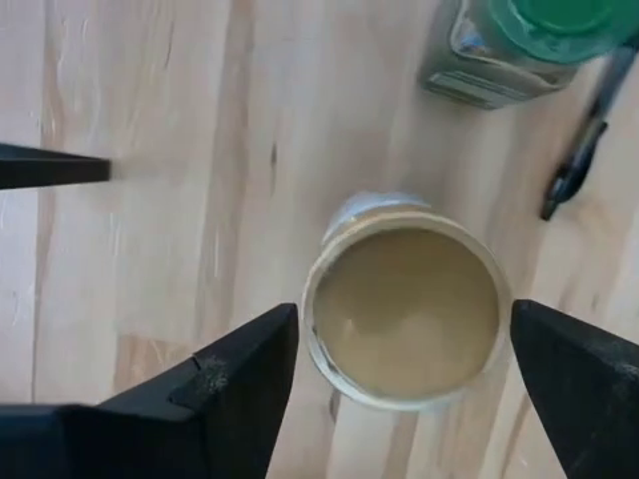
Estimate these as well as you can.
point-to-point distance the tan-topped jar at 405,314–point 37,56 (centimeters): 22
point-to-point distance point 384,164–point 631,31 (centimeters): 13
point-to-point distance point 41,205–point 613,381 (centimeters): 26
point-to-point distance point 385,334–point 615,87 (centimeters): 18
